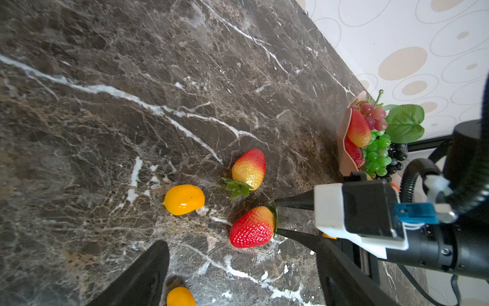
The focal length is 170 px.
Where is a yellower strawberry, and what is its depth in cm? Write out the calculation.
Position in the image: (249, 168)
Edges: (231, 190), (265, 156)
Size in pixels = √((265 − 231)² + (190 − 156)²) = 48 px
Real size ≈ 6.1 cm
Depth = focal length × real size / size in pixels = 170 × 6.1 / 48 = 21.6 cm
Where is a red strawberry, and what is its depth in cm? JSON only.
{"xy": [253, 227], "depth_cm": 18.8}
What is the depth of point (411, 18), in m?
0.403
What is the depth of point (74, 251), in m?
0.130
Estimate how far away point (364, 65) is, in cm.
52.0
